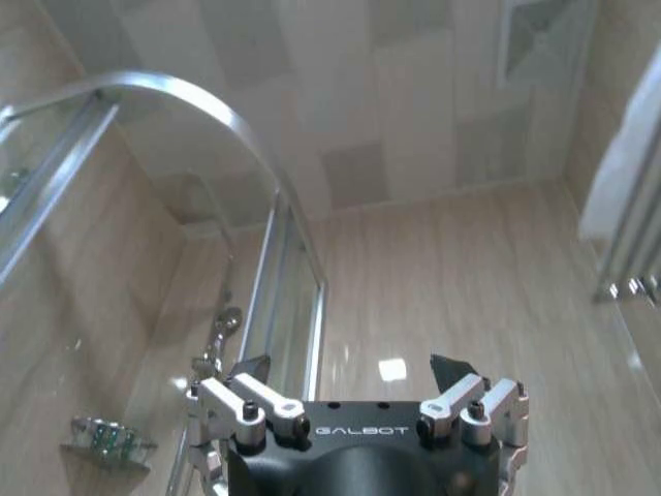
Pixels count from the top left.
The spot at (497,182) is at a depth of one hundred thirty-four centimetres.
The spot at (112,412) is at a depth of one hundred twenty-five centimetres.
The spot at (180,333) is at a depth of one hundred forty-one centimetres.
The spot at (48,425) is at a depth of one hundred six centimetres.
